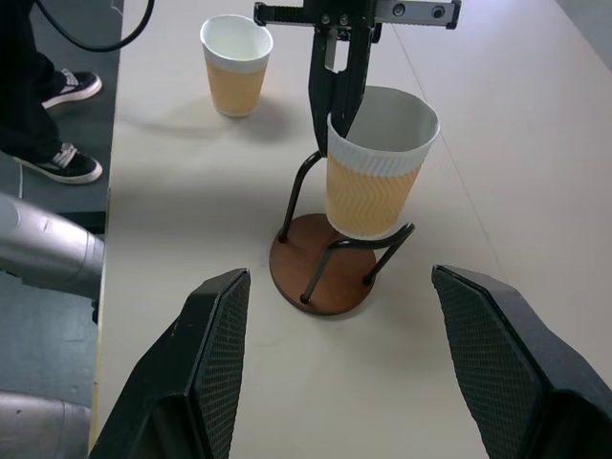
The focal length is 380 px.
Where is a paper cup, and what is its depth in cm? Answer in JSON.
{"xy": [236, 45], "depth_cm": 42.6}
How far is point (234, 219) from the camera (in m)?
0.373
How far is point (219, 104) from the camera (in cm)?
42.7
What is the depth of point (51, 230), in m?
0.424
